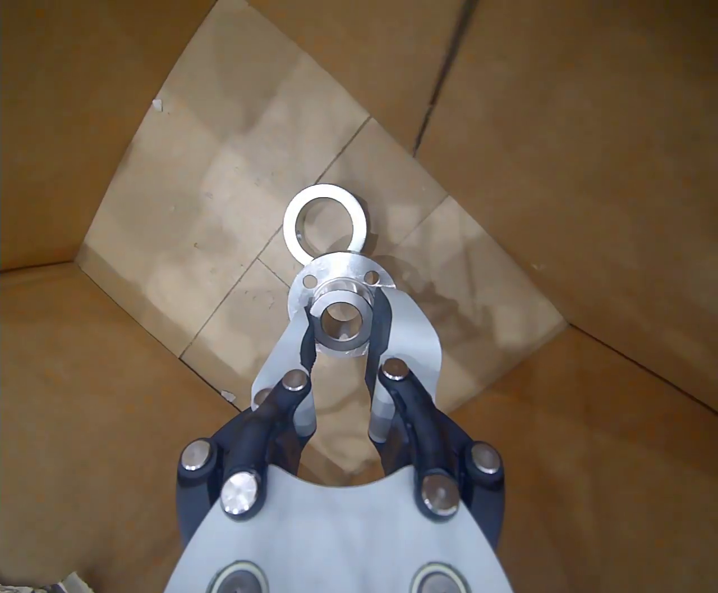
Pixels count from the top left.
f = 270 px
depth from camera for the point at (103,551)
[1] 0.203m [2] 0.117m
2
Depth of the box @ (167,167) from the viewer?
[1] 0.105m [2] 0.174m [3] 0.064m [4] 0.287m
2
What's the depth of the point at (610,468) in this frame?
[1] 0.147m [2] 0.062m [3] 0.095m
3
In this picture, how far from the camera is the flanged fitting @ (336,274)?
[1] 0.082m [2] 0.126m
2
